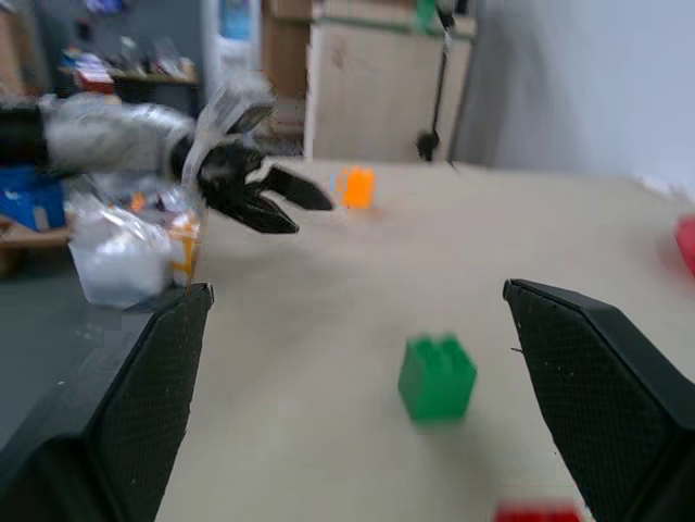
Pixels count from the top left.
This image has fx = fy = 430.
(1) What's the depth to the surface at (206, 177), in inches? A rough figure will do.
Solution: Depth: 14 inches.
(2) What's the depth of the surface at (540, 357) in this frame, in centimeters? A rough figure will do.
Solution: Looks like 9 centimeters.
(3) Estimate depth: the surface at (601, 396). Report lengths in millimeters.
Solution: Maybe 69 millimeters.
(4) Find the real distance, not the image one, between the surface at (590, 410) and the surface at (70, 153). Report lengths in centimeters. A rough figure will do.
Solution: The distance is about 42 centimeters.
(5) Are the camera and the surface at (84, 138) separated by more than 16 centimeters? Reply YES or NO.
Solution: YES
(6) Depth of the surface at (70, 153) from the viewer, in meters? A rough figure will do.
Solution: Roughly 0.37 meters from the viewpoint.
